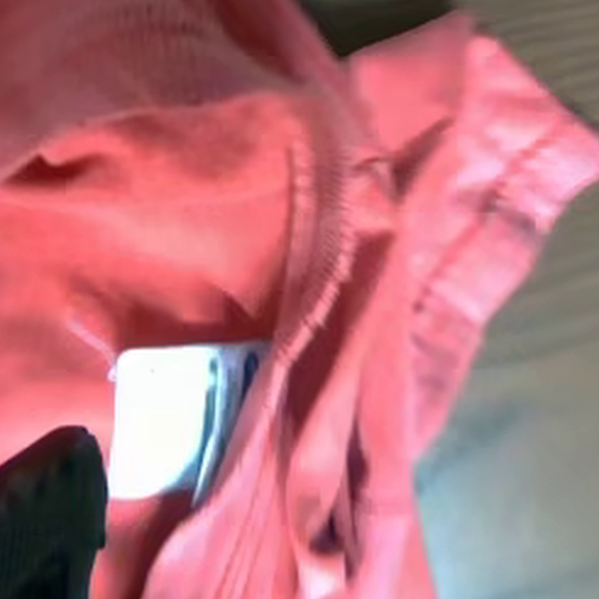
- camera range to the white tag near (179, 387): 7.7 in
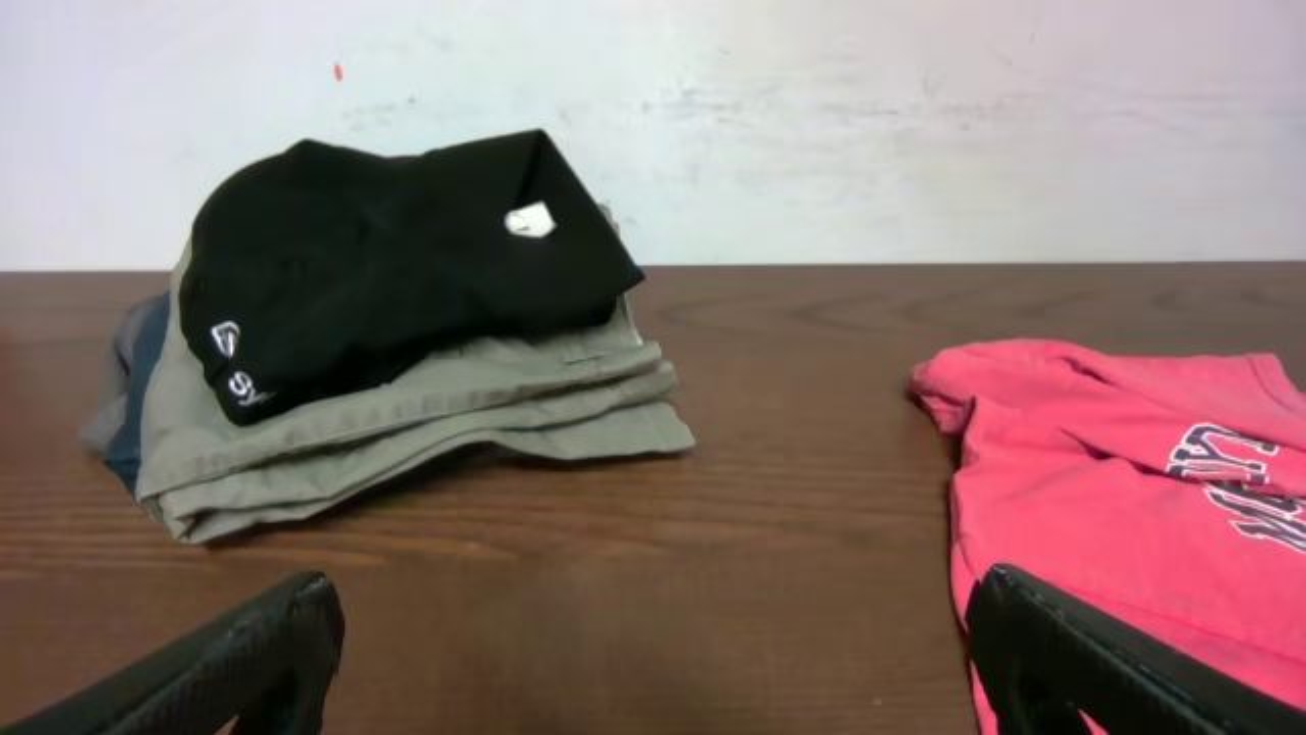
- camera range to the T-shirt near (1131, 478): 14.6 in
